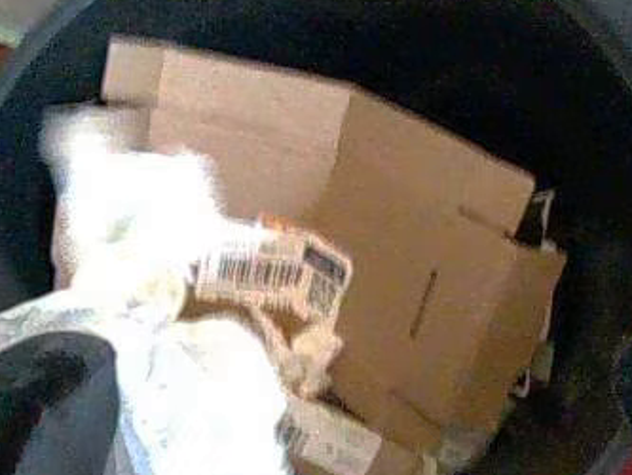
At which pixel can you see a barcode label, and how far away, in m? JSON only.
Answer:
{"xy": [274, 272], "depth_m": 0.453}

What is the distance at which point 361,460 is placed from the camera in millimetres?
396

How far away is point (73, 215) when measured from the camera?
1.174 ft

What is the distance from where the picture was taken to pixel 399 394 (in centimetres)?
40.5

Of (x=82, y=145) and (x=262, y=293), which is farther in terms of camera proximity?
(x=262, y=293)

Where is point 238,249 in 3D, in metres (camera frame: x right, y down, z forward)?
(-0.045, 0.008, 0.437)

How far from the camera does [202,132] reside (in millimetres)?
400

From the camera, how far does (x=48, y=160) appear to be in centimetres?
35.7

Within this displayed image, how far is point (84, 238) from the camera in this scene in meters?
0.358

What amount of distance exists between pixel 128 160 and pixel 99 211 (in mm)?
30

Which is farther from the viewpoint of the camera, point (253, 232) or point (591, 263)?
point (253, 232)

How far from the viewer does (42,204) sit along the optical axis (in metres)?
0.359

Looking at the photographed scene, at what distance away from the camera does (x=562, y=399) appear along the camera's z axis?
0.356m

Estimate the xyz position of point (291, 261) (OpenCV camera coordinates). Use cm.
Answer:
(-1.5, 1.5, 45.2)

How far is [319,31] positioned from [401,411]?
20.2 cm

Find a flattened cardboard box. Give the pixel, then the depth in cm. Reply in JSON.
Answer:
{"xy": [369, 217], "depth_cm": 41.1}

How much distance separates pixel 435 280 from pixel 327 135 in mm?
100

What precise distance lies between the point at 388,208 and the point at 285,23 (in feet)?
0.343
